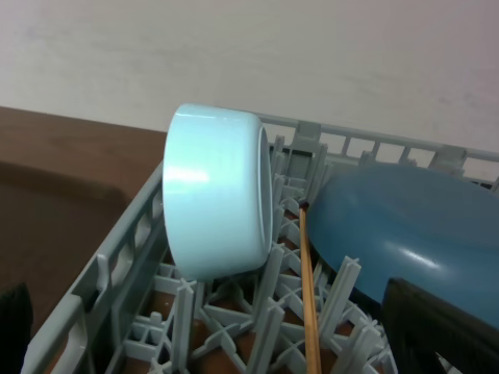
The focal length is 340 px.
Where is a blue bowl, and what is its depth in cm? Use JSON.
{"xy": [432, 232], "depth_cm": 24.3}
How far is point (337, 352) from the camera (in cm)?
26.3
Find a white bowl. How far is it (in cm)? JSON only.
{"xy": [217, 174], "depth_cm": 17.7}
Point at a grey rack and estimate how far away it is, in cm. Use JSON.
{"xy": [96, 321], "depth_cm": 20.1}
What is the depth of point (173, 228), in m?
0.177
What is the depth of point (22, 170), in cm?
44.4
